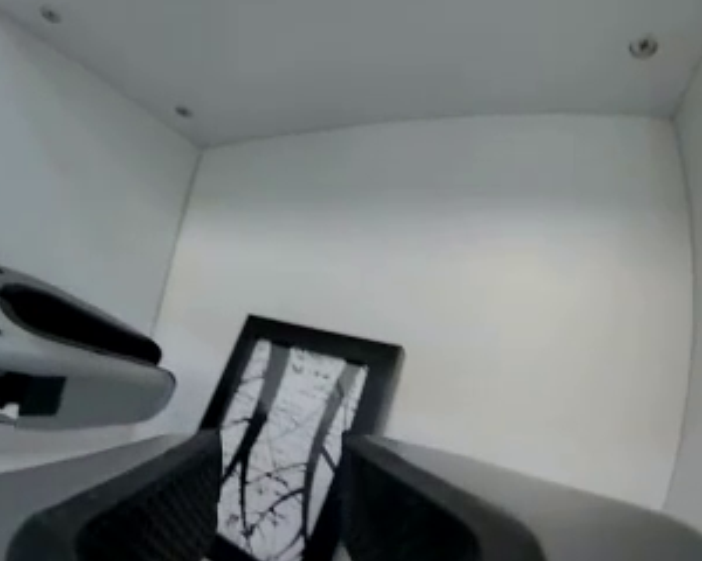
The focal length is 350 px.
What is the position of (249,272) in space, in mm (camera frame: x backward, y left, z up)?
(-268, 79, 6)

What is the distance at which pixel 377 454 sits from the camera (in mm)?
94

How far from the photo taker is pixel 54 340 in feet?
0.34

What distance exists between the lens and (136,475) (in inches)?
2.62

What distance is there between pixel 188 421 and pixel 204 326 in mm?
81

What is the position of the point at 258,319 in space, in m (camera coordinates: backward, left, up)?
(-0.239, 0.063, -0.027)

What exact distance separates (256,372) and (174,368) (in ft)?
0.34

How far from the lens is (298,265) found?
25.3 cm

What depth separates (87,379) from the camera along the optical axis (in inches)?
4.19

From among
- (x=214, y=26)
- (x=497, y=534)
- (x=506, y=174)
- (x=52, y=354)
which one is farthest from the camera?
(x=506, y=174)

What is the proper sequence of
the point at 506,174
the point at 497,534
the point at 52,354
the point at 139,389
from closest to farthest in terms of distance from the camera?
1. the point at 497,534
2. the point at 52,354
3. the point at 139,389
4. the point at 506,174

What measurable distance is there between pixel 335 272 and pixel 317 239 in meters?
0.03

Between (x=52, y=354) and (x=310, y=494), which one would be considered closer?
(x=52, y=354)

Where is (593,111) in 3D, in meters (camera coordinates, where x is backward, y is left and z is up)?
(-0.194, -0.156, 0.101)

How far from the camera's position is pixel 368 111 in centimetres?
23.9

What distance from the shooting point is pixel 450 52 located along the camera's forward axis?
177 mm

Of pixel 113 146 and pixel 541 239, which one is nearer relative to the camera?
pixel 541 239

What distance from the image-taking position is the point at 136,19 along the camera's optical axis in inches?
6.14

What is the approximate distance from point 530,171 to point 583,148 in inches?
1.44

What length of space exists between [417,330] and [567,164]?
0.13 meters

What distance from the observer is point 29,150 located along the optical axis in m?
0.17

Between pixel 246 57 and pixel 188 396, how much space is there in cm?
26.2
